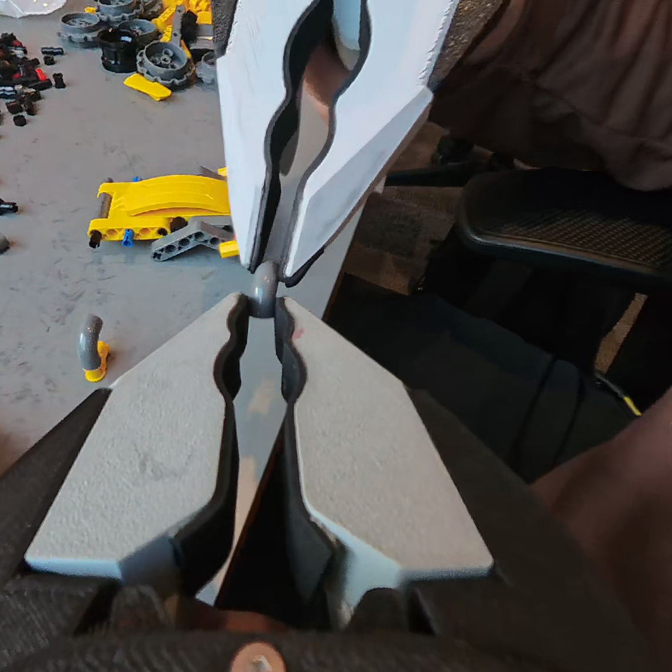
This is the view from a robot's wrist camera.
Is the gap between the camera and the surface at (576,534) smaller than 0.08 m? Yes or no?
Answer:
no
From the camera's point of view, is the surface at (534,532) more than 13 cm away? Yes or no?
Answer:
no
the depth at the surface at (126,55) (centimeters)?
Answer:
around 33.3 cm
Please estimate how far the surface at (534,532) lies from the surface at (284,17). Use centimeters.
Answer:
around 14.6 cm
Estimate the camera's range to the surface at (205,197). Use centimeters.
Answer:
around 22.8 cm
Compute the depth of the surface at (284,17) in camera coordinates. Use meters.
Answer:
around 0.140 m
